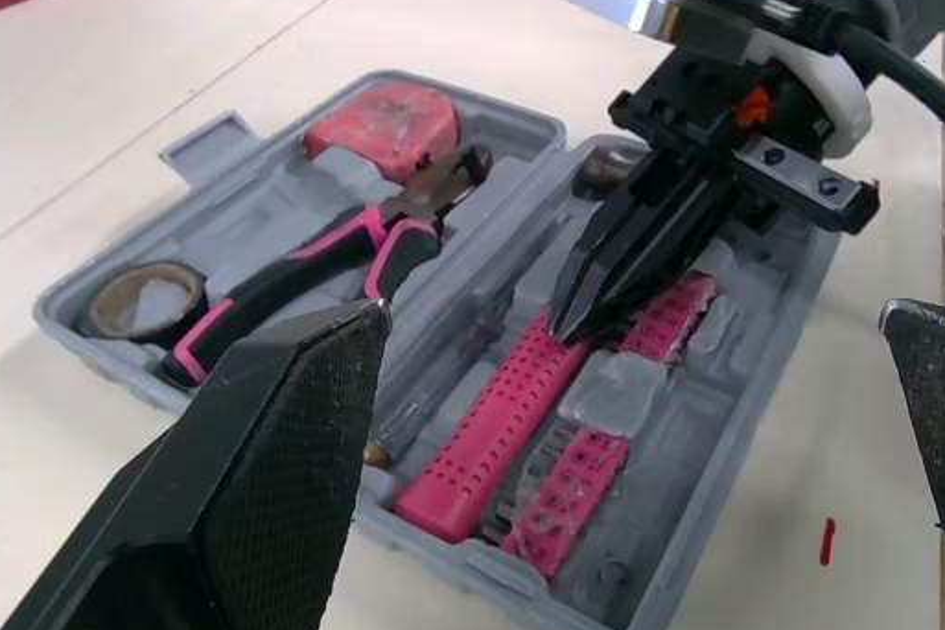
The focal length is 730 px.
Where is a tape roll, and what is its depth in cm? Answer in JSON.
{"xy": [109, 319], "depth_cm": 26.0}
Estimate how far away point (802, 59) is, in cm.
21.3
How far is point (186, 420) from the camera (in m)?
0.07
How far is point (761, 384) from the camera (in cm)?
23.4
